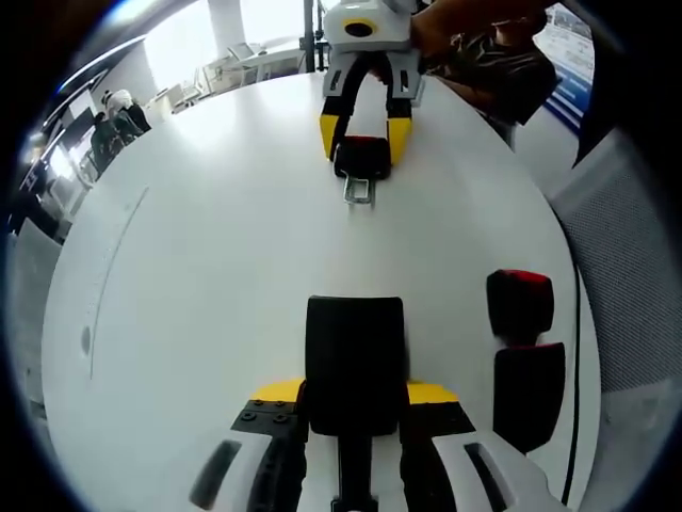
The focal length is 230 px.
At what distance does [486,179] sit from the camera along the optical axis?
0.200 meters

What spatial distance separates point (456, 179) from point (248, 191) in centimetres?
20.6

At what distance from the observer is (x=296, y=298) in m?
0.145

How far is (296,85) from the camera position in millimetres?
349

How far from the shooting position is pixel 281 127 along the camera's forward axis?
0.250m

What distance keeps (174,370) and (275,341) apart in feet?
0.305

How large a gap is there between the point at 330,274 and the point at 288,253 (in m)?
0.037

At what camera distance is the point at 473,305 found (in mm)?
141

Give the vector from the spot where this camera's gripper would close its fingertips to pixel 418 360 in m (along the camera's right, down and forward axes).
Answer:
(0.037, -0.006, 0.012)

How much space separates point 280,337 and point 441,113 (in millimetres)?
377

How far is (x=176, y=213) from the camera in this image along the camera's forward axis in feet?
0.615

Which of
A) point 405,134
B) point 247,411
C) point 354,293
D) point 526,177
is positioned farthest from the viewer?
point 526,177

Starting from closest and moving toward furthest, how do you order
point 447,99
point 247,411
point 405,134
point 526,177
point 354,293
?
point 247,411, point 354,293, point 405,134, point 526,177, point 447,99

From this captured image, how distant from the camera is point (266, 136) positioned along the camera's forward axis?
0.789ft

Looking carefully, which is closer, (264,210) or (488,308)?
(488,308)

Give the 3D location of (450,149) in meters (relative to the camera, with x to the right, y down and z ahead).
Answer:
(0.116, -0.147, 0.222)

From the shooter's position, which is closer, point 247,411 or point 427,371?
point 247,411

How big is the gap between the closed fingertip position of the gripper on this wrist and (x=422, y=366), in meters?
0.040

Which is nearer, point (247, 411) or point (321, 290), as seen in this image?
point (247, 411)

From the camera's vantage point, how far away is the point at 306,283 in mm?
150

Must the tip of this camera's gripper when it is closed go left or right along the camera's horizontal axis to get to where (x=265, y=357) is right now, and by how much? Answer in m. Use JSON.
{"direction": "left", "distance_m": 0.058}

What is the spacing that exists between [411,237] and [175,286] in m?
0.201

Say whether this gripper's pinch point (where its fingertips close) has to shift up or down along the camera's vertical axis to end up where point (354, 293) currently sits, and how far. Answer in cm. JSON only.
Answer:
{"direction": "up", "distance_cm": 4.5}

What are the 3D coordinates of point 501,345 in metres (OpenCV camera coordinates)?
(0.104, 0.050, 0.128)

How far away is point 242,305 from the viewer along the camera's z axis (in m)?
0.143

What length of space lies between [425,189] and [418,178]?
0.015 m

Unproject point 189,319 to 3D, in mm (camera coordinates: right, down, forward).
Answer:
(-126, 35, 138)
